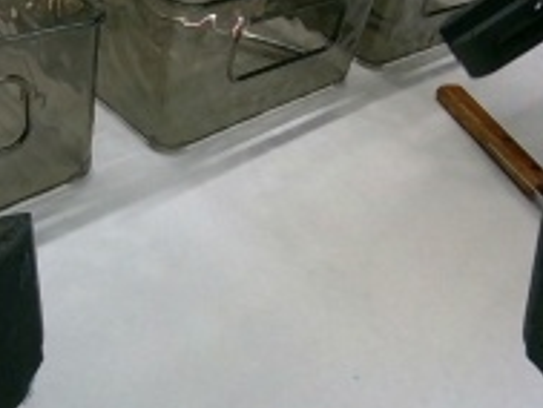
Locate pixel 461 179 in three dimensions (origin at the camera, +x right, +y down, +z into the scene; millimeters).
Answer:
(100, -13, 337)

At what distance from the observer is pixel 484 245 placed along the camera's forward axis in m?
0.300

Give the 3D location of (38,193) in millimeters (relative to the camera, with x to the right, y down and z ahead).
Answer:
(-98, -4, 255)

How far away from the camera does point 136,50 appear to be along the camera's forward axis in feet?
0.904

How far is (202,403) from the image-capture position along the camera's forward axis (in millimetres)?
203

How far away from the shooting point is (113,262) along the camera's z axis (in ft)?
0.786

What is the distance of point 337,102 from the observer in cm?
36.9

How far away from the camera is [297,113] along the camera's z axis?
1.149ft

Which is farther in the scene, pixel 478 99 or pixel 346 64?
pixel 478 99

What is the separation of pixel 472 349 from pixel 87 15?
194 millimetres

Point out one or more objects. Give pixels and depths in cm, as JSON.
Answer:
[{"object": "wooden handle", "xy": [495, 145], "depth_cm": 35.2}]

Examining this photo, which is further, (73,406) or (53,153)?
(53,153)

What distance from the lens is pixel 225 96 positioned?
301 mm

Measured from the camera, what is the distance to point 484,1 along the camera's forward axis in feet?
1.058

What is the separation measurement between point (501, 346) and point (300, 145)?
5.44 inches

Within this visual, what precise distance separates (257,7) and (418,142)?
0.130m

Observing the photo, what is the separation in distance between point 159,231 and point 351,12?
16.8 centimetres

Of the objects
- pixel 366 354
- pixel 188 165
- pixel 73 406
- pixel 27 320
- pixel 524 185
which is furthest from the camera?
pixel 524 185
